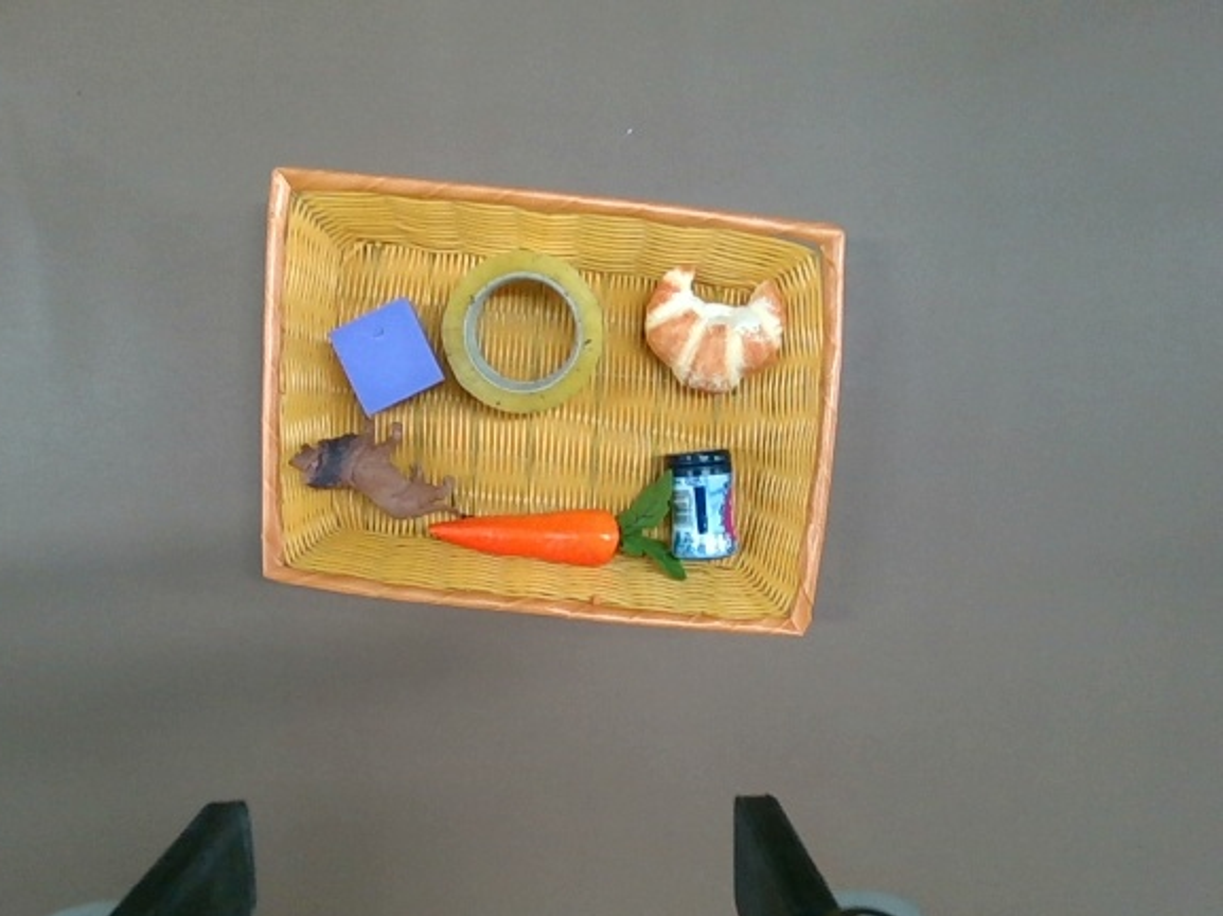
<question>Not the length, the width: how wide is the tape near (588, 338)?
(A) 11.4cm
(B) 24.1cm</question>
<answer>(A)</answer>
<question>Give the depth of the tape near (588, 338) relative to the camera.
(A) 256.9cm
(B) 537.6cm
(C) 58.7cm
(D) 122.8cm</question>
<answer>(C)</answer>
